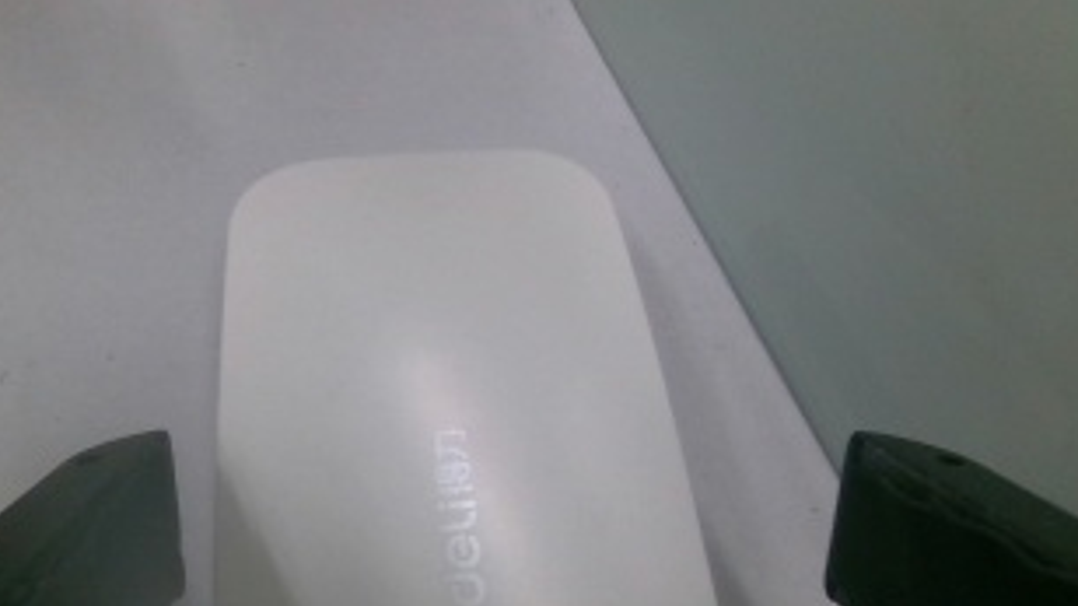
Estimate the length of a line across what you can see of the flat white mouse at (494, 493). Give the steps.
True size ~ 6.8 cm
Opposite edges: (218, 493), (691, 493)
Size in pixels = 691 - 218 = 473 px
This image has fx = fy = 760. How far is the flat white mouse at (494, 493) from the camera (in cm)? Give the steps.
Distance from the camera = focal length * true size / size in pixels = 760 * 6.8 / 473 = 10.9 cm
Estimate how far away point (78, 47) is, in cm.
16.7
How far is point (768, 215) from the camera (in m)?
0.136
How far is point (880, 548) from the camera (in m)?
0.078
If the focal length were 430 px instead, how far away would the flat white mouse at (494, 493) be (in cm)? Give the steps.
Distance from the camera = focal length * true size / size in pixels = 430 * 6.8 / 473 = 6.2 cm
